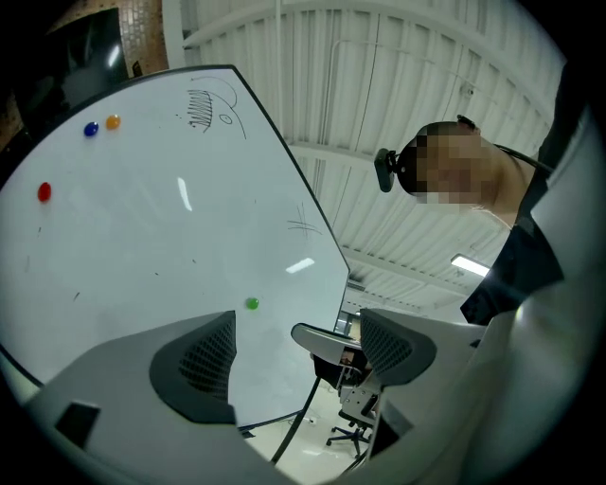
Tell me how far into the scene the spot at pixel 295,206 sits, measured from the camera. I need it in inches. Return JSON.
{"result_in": 20.1}
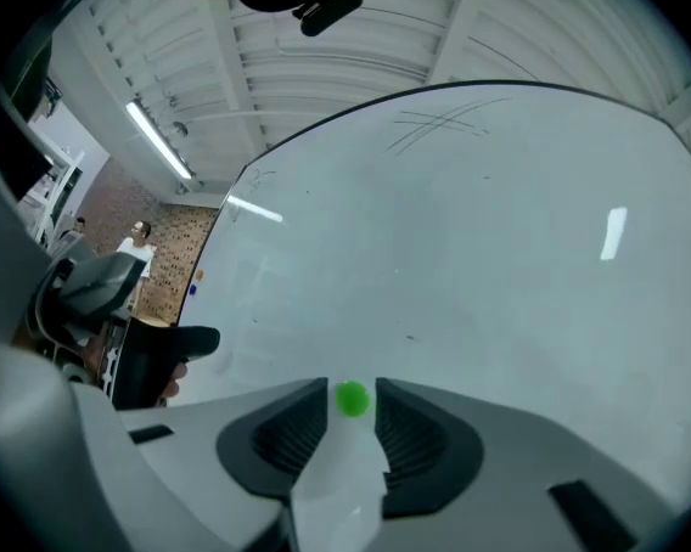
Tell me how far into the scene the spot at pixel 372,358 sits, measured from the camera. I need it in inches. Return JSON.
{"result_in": 5.5}
